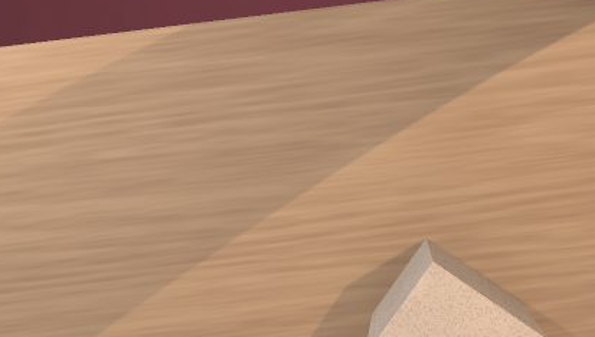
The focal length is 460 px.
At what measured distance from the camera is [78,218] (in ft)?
1.119

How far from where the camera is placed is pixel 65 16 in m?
1.322

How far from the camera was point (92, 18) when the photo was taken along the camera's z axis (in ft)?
4.288

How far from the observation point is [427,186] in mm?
289

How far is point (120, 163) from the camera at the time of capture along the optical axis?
1.094 feet

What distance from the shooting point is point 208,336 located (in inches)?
12.80

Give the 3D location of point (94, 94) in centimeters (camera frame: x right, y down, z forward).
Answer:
(-11.8, -4.2, 33.5)

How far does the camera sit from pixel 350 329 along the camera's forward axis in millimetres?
303

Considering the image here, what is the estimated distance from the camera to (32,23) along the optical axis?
4.398 feet
